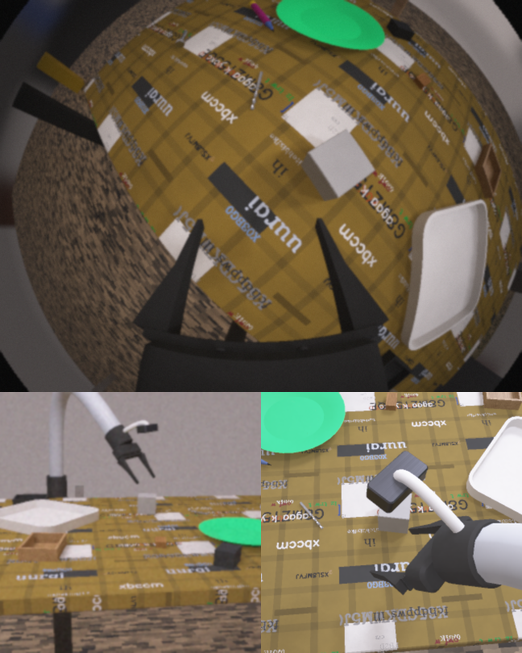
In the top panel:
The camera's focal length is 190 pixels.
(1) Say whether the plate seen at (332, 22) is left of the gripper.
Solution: No
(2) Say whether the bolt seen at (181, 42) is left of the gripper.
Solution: Yes
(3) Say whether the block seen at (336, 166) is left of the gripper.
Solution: No
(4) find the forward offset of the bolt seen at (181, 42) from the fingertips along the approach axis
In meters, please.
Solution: 0.261 meters
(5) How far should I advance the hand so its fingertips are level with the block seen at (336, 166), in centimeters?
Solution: 4.8 centimeters
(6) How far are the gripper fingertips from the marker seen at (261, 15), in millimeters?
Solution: 376 millimeters
